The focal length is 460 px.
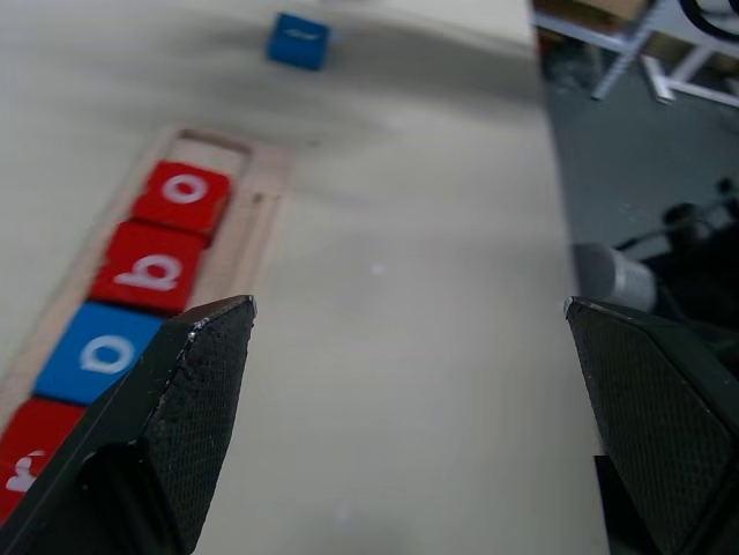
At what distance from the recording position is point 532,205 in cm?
23.0

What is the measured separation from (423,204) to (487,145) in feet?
0.210

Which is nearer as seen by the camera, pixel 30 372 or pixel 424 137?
pixel 30 372

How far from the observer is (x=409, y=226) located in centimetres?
20.6

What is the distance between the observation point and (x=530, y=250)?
0.701ft

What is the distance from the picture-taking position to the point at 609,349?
0.280ft

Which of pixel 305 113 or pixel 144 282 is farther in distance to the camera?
pixel 305 113

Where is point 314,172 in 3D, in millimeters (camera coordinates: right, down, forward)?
(-25, -49, 210)

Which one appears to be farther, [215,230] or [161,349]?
[215,230]

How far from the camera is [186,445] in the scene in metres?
0.068

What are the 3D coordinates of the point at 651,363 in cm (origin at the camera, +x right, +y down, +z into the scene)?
(4.6, 1.4, 7.4)

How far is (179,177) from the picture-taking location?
0.184 m

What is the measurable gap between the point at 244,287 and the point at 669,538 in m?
0.145

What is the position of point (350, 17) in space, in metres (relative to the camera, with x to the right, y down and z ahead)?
(-0.011, -0.163, 0.283)

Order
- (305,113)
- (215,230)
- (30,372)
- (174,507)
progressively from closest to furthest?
(174,507), (30,372), (215,230), (305,113)

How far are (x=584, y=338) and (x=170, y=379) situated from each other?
80 millimetres

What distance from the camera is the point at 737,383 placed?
65 mm

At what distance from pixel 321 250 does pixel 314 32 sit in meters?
0.143

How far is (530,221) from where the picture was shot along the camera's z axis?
224 mm

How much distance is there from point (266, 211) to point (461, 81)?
0.158 m

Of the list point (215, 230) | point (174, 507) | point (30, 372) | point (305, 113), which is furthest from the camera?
point (305, 113)

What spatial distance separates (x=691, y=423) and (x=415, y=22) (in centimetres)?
30.1

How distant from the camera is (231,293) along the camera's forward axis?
17.0 centimetres
